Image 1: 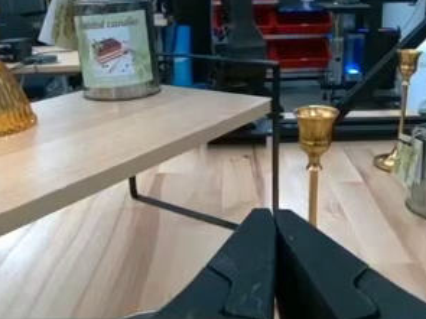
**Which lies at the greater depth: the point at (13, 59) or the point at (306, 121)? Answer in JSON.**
{"answer": "point at (13, 59)"}

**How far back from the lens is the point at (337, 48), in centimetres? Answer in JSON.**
{"answer_cm": 322.7}

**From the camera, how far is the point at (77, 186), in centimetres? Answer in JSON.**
{"answer_cm": 26.0}

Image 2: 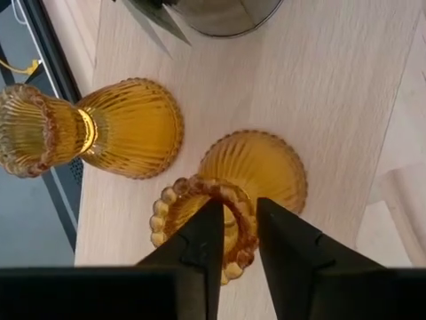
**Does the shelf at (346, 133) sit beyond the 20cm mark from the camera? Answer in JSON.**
{"answer": false}

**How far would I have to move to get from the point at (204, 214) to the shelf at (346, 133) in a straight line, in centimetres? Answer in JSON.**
{"answer_cm": 11.2}

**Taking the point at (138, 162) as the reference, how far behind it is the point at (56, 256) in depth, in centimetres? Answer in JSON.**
{"answer_cm": 137.1}

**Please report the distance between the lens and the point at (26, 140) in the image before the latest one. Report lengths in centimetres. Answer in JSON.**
{"answer_cm": 33.5}

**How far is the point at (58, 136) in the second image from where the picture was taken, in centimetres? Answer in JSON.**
{"answer_cm": 12.0}

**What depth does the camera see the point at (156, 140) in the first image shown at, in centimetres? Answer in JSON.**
{"answer_cm": 32.3}

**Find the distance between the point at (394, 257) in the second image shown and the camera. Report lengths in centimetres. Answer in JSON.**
{"answer_cm": 29.2}

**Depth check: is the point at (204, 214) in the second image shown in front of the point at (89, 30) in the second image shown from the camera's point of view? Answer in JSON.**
{"answer": true}

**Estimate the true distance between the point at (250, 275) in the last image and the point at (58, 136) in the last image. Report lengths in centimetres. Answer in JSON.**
{"answer_cm": 14.1}

